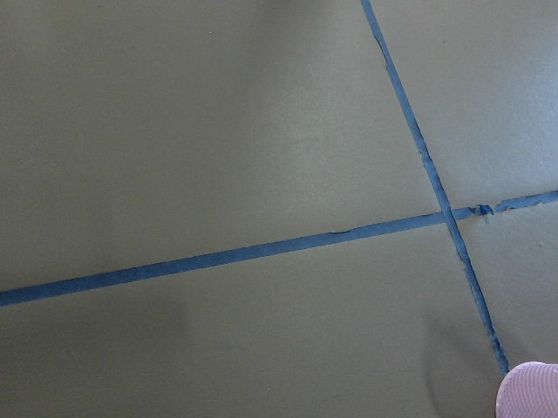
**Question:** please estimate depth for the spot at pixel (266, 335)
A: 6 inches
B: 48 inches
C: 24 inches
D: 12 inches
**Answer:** D

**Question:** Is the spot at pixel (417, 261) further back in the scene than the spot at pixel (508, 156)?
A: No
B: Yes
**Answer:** A

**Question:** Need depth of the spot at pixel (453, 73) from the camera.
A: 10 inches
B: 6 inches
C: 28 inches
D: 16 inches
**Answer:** D

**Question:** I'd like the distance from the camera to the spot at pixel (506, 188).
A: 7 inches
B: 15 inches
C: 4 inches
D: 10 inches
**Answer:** B

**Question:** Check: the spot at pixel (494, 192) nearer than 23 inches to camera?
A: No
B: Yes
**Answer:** B

